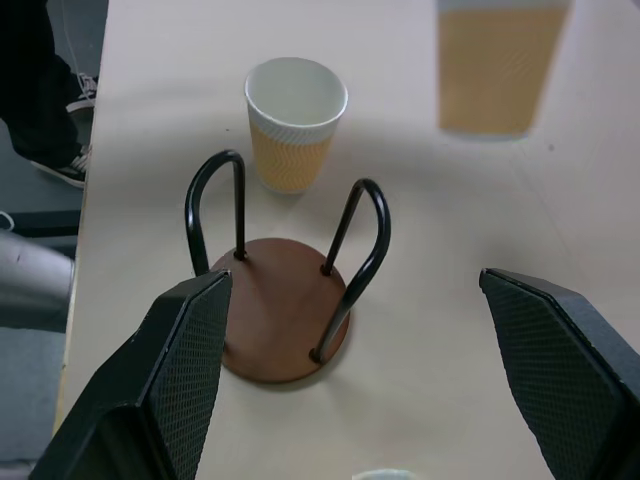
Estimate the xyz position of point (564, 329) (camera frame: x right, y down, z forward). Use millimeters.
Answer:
(45, 16, 70)

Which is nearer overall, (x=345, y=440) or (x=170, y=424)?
(x=170, y=424)

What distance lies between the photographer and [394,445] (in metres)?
0.251

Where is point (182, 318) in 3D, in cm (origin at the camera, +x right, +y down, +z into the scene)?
(-2.4, 1.4, 7.2)

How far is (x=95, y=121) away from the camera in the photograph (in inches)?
13.36

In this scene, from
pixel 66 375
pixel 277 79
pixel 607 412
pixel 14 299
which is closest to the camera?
pixel 607 412

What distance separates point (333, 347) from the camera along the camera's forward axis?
0.270 m

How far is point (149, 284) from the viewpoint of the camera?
27.8 centimetres

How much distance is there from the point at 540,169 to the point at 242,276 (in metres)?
0.325

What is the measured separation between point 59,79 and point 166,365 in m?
1.256

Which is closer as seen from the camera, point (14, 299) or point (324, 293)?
point (324, 293)

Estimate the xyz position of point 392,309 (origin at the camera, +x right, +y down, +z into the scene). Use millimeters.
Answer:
(58, 52, 296)

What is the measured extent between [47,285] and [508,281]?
0.512m

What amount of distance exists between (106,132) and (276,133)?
168 mm

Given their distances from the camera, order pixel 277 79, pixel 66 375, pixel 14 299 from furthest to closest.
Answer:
pixel 14 299, pixel 277 79, pixel 66 375

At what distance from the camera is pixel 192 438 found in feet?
0.237

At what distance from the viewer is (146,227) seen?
299 millimetres

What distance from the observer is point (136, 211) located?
0.999ft

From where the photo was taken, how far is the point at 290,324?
27.3 centimetres

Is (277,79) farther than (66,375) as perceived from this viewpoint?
Yes

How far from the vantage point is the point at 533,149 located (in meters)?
0.417

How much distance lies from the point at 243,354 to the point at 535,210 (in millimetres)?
302

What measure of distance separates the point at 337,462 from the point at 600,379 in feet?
0.709
